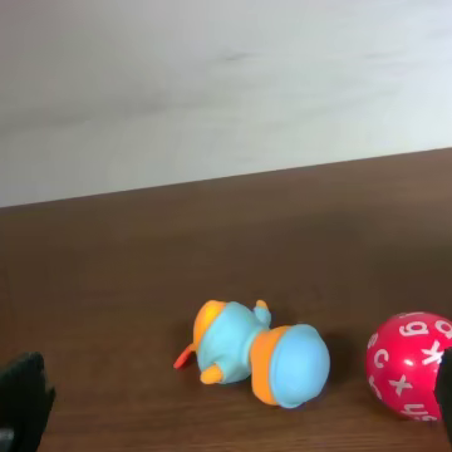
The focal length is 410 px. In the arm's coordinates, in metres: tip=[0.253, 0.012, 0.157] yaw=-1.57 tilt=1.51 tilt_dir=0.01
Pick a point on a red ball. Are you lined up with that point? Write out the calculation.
Red ball: at (409, 343)
Where the gripper would land if lowered straight down: below the image
Offset right in the image: about 0.079 m
Offset up in the image: about 0.107 m
Image right, in the arm's axes = (cos(yaw), sin(yaw)) = (cos(-1.57), sin(-1.57)) = (0.001, -1.000)
Image up, in the arm's axes = (-sin(yaw), cos(yaw)) = (1.000, 0.001)
Move = offset right * image right + offset up * image up = 0.079 * (0.001, -1.000) + 0.107 * (1.000, 0.001) = (0.107, -0.079) m
Target = tip + move = (0.253, 0.012) + (0.107, -0.079) = (0.360, -0.067) m
Distance to move = sqrt(0.107^2 + (-0.079)^2) = 0.133 m
Lined up (within 0.02 m)? 0.133 >= 0.02, so no
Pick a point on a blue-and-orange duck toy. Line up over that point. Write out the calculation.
Blue-and-orange duck toy: at (280, 355)
Where the gripper would land if lowered straight down: below the image
Offset right in the image: about 0.003 m
Offset up in the image: about 0.114 m
Image right, in the arm's axes = (cos(yaw), sin(yaw)) = (cos(-1.57), sin(-1.57)) = (0.001, -1.000)
Image up, in the arm's axes = (-sin(yaw), cos(yaw)) = (1.000, 0.001)
Move = offset right * image right + offset up * image up = 0.003 * (0.001, -1.000) + 0.114 * (1.000, 0.001) = (0.114, -0.003) m
Target = tip + move = (0.253, 0.012) + (0.114, -0.003) = (0.367, 0.009) m
Distance to move = sqrt(0.114^2 + (-0.003)^2) = 0.114 m
Lined up before moving (within 0.02 m)? 0.114 >= 0.02, so no
